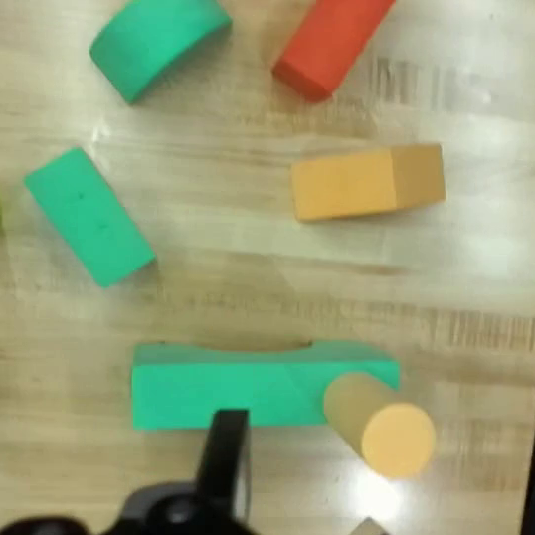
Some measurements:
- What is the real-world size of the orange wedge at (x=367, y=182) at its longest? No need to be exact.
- 10 cm
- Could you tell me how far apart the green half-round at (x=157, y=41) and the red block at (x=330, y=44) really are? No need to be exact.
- 10 cm
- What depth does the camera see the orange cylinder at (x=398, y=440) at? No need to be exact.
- 35 cm
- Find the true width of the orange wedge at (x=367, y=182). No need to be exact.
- 4 cm
